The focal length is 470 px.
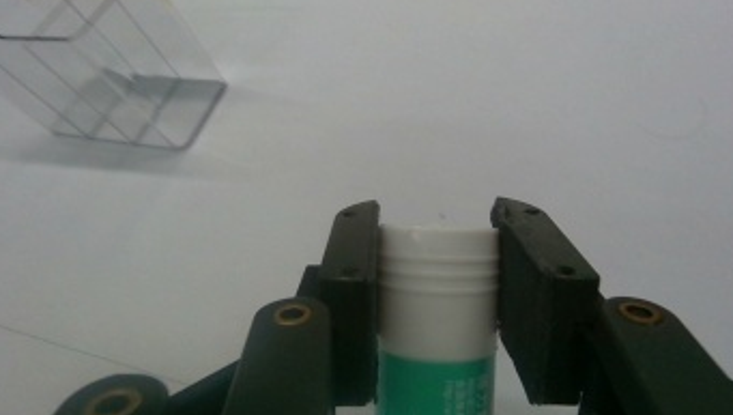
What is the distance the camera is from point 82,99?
270 millimetres

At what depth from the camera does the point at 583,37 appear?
0.820 feet

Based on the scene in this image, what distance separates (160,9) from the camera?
258 mm

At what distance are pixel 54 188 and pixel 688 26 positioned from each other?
15.06 inches

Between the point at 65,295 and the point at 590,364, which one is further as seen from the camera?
the point at 65,295

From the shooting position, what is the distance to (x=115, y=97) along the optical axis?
25.5 cm

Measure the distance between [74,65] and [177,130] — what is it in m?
0.06

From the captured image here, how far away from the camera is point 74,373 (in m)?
0.23

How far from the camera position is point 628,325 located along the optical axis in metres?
0.07

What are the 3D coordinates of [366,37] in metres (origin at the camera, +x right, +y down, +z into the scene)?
(0.001, -0.109, 0.300)

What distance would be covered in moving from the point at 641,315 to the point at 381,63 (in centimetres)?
24.1

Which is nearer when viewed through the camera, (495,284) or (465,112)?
(495,284)

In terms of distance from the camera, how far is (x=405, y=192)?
0.757 ft

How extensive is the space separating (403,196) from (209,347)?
114mm

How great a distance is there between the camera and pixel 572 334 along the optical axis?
0.237 feet

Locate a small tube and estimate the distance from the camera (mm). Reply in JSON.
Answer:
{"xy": [435, 383], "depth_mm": 89}

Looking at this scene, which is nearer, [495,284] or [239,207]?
[495,284]

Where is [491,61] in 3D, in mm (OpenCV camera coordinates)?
(71, -82, 260)
